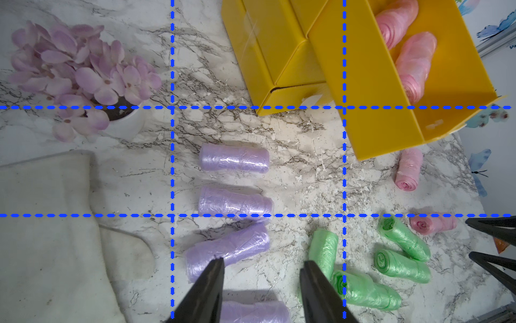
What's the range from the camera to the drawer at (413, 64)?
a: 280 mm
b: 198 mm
b
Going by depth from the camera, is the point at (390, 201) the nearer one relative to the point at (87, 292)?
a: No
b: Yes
a
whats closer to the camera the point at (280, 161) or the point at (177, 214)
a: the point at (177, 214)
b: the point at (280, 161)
a
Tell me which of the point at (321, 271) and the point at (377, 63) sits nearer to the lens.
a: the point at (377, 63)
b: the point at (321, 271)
b
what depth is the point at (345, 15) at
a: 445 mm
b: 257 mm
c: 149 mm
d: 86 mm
c
